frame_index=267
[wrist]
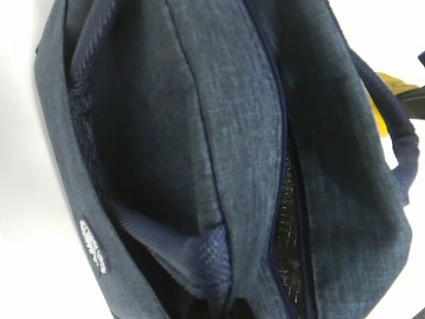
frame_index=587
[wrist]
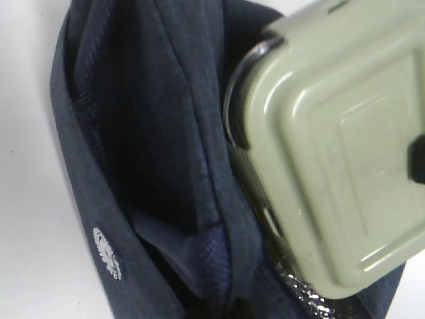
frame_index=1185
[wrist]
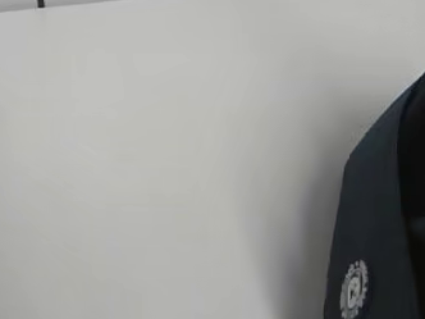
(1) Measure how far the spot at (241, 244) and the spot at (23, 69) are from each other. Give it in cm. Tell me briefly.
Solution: It comes to 23.3 cm.
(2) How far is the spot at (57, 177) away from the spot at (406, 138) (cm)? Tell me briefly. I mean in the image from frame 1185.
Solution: They're about 24.3 cm apart.
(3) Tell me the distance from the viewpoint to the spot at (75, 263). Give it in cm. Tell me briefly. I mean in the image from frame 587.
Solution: Approximately 27.7 cm.
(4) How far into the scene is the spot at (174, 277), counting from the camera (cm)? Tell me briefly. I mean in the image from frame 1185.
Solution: Depth: 41.6 cm.
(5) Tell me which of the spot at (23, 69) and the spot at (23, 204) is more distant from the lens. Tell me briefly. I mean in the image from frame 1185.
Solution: Probably the spot at (23, 69).
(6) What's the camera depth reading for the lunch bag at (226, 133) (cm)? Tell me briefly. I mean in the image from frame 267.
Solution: 14.3 cm or so.
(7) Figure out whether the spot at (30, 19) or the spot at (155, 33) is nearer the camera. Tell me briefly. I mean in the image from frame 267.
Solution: Looks like the spot at (155, 33).
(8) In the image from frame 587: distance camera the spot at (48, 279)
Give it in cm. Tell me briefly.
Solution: Its depth is about 26.8 cm.
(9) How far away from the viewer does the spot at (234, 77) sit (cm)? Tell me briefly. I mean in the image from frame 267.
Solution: It's about 15.0 cm away.
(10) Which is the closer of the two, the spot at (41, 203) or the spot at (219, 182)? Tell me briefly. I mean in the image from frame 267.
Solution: The spot at (219, 182) is closest.
